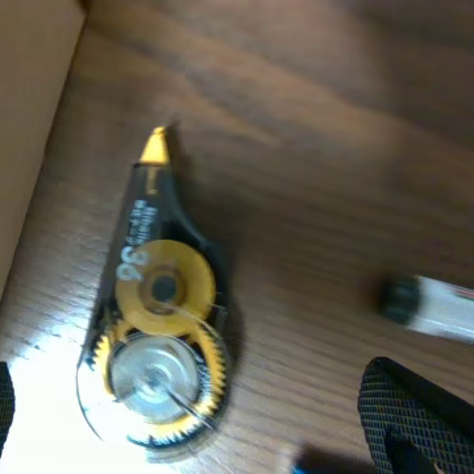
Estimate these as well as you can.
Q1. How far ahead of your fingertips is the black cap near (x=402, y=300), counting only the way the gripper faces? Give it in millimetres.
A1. Roughly 34 millimetres ahead of the tips.

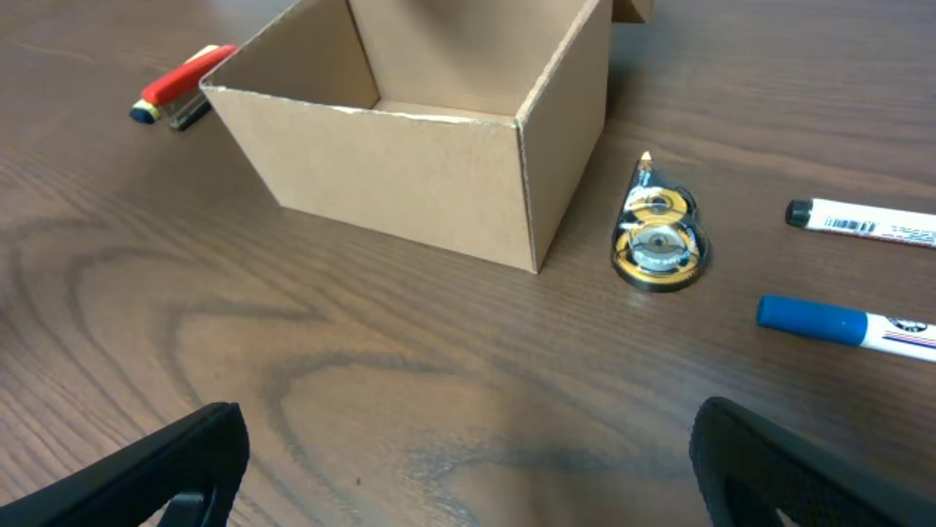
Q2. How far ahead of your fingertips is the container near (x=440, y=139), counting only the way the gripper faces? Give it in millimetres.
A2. Roughly 137 millimetres ahead of the tips.

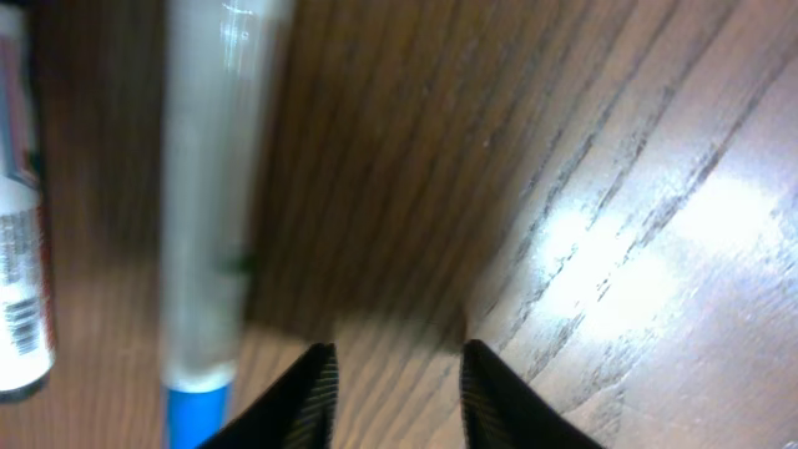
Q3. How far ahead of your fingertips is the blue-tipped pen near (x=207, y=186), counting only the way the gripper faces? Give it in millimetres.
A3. Roughly 15 millimetres ahead of the tips.

